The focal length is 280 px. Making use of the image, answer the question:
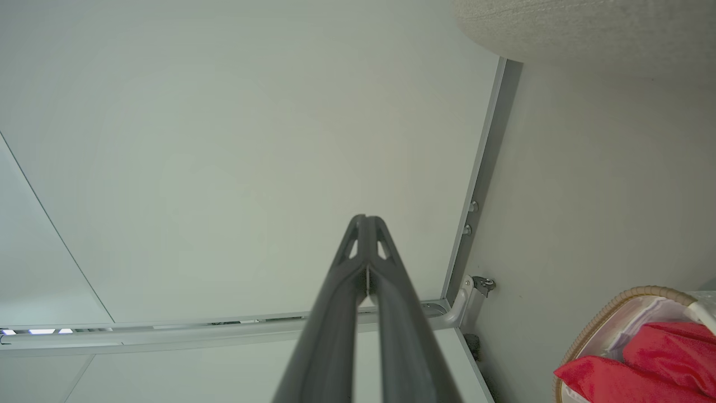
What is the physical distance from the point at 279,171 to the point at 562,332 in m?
0.74

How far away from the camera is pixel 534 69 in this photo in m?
0.62

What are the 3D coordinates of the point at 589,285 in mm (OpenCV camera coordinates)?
(442, 163, 508)

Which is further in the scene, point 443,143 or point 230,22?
point 443,143

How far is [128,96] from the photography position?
579 mm

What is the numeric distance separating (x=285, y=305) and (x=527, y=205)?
2.639ft

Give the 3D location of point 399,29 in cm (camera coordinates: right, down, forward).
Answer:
(9.0, -36.6, 58.6)

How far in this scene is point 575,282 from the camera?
0.54 metres

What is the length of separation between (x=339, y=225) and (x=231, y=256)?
1.123 ft

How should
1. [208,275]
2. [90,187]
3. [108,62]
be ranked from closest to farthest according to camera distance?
1. [108,62]
2. [90,187]
3. [208,275]

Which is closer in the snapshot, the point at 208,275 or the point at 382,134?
the point at 382,134

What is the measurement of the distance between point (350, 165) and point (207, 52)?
40.0 centimetres

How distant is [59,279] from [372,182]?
37.53 inches

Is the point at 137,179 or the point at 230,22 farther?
the point at 137,179

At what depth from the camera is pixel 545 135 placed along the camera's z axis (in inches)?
23.77

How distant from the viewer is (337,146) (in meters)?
0.70

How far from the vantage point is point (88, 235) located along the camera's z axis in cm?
73.0

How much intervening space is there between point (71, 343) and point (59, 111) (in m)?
0.69

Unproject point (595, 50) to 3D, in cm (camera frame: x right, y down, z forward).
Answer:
(18.1, -11.4, 20.0)

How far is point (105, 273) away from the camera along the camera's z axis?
2.629 ft

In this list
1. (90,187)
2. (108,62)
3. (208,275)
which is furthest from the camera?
(208,275)

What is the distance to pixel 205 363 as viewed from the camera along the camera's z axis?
2.520 feet

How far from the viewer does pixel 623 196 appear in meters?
0.44
